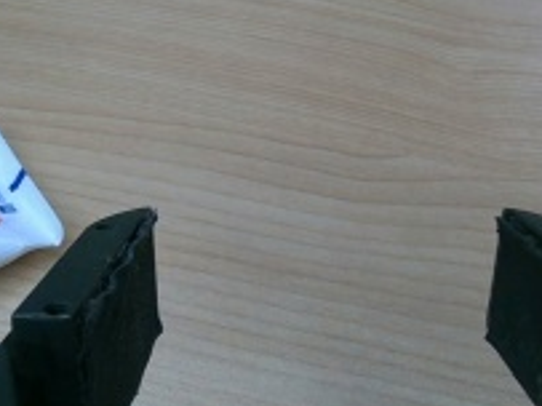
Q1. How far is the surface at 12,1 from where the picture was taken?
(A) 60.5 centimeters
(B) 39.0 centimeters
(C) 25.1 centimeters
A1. (C)

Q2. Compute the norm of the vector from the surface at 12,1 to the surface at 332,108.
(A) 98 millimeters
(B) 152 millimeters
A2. (B)

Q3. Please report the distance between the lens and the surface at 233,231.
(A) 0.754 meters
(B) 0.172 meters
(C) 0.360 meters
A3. (B)

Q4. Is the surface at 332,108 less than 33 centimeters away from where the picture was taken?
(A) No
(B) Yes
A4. (B)

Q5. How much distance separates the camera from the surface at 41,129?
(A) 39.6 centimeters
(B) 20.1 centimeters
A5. (B)

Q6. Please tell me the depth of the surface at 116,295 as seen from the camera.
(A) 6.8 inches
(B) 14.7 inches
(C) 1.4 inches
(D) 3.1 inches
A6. (D)

